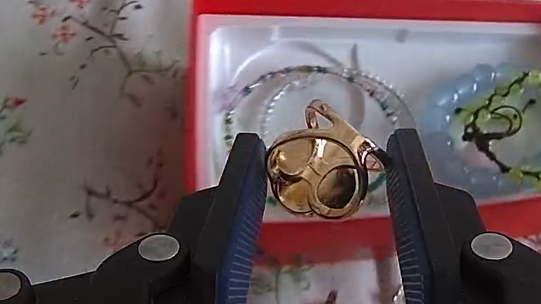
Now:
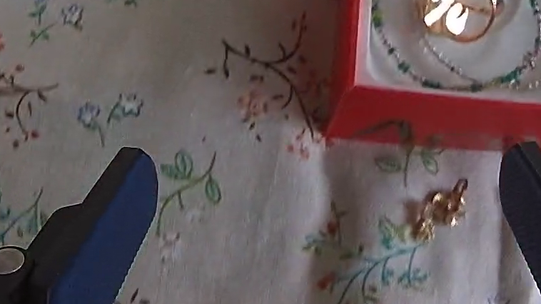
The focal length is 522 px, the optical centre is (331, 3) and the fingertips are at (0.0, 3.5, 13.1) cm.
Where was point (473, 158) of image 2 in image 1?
[344, 270]
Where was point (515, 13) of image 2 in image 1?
[362, 128]
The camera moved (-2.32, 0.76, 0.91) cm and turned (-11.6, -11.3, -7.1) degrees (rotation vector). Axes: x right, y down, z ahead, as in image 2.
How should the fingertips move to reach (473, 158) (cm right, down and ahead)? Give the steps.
In image 1: (344, 270)
Lens distortion: too large to triangulate
Depth ~ 19.4 cm
Right of the camera ~ 5.6 cm
Down from the camera ~ 6.1 cm
From the fingertips = (right, down, depth) - fingertips = (5.6, 6.1, 19.4) - (0.0, 3.5, 13.1) = (5.6, 2.6, 6.3) cm
Is that point where the fingertips would close? no
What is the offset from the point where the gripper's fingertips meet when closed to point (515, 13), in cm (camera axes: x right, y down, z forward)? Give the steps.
In image 1: (362, 128)
Lens distortion: too large to triangulate
Depth ~ 18.8 cm
Right of the camera ~ 7.0 cm
Down from the camera ~ 0.4 cm
From the fingertips = (right, down, depth) - fingertips = (7.0, 0.4, 18.8) - (0.0, 3.5, 13.1) = (7.0, -3.1, 5.7) cm
Is that point where the fingertips would close? no
